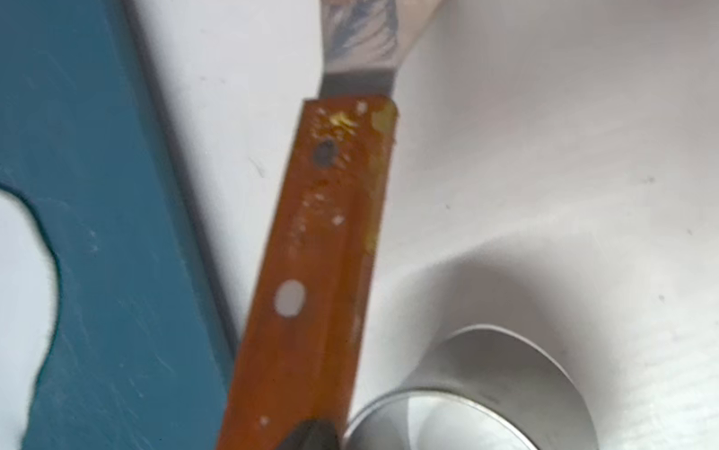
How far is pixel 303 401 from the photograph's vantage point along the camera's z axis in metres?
0.132

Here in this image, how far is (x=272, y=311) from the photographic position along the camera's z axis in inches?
5.60

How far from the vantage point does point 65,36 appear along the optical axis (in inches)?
9.95

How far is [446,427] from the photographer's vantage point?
8.15 inches

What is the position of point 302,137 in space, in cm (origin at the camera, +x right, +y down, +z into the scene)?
(-1.2, -2.0, 15.1)

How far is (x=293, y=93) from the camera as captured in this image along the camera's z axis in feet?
0.689

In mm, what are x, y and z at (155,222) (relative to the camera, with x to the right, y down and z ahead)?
(-67, -4, 247)

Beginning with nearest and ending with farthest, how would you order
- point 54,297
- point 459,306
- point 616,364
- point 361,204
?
point 361,204 < point 616,364 < point 459,306 < point 54,297

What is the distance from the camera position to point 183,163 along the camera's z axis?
242 millimetres

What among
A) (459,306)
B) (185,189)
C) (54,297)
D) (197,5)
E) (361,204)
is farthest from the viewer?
(54,297)

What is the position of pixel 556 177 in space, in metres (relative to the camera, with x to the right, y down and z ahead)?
(0.056, -0.012, 0.167)

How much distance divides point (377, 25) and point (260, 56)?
0.046 metres

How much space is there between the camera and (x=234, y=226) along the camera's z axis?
9.27 inches

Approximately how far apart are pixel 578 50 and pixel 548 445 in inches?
3.87

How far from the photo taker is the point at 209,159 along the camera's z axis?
0.772 feet

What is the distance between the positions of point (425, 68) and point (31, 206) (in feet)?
0.564

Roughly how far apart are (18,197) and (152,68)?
0.079 m

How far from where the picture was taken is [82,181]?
0.861ft

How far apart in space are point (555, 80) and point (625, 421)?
0.094m

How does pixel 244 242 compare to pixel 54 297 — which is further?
pixel 54 297

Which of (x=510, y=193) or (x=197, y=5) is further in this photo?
(x=197, y=5)

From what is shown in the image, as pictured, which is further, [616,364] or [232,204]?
[232,204]

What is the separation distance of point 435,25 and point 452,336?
9.0 centimetres
